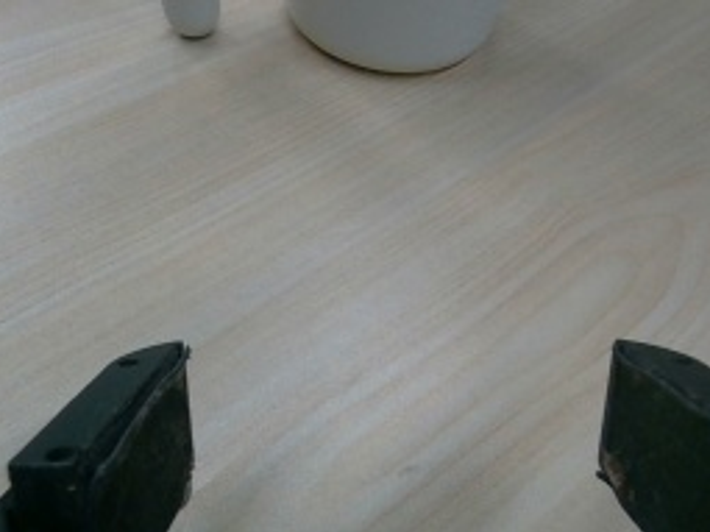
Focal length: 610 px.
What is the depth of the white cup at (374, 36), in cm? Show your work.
True span ≈ 5.7 cm
Edges: (304, 36), (485, 36)
Span in pixels = 485 - 304 = 181 px
Depth = focal length · true span / span in pixels = 610 · 5.7 / 181 = 19.2 cm
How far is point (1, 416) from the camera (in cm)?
12.3
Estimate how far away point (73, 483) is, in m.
0.062
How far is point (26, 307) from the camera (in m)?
0.137
